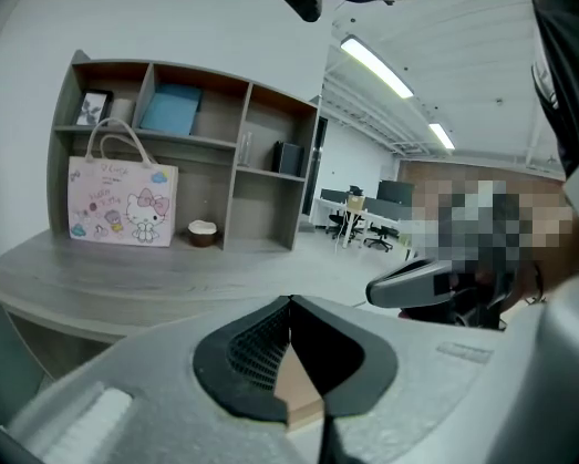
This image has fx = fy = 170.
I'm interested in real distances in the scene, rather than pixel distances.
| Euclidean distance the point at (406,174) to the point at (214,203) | 545.0 cm. |
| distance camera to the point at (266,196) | 65.4 cm. |
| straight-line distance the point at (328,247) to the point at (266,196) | 243.0 cm. |
